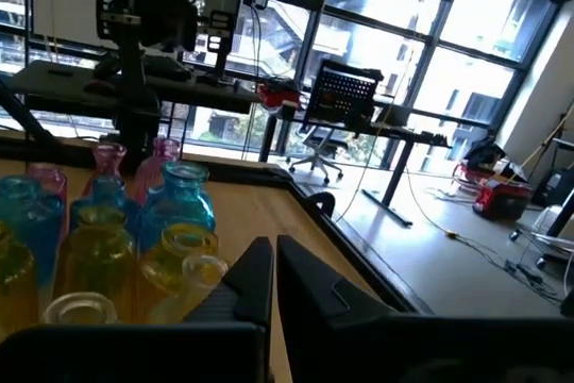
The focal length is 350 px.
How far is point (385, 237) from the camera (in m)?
2.834
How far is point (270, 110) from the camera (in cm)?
270.6
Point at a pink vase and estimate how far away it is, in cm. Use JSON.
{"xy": [166, 147], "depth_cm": 39.2}
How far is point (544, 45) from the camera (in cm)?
413.2
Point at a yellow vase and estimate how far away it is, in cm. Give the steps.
Pixel: (98, 259)
Endpoints: (60, 257), (135, 267)
Size in the image = sqrt((135 - 60)**2 + (267 - 257)**2) = 76 px
Actual size ~ 5.2 cm
Depth = focal length * actual size / size in the image = 350 * 5.2 / 76 = 23.9 cm
